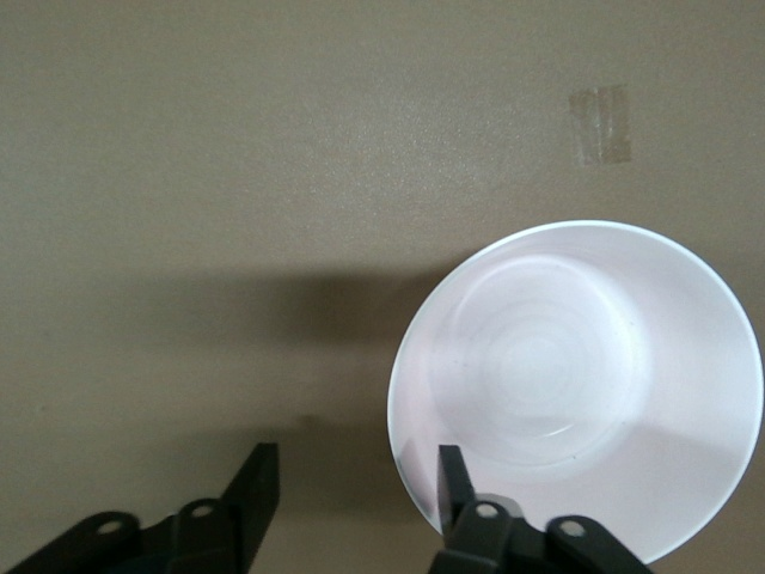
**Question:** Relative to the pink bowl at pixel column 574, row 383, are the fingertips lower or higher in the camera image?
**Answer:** Lower.

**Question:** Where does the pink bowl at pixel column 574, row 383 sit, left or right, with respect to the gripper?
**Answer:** Right.

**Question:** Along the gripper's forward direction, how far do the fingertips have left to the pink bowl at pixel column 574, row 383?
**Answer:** Approximately 0.026 metres.

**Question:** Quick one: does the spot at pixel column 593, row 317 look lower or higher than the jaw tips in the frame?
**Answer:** Higher.

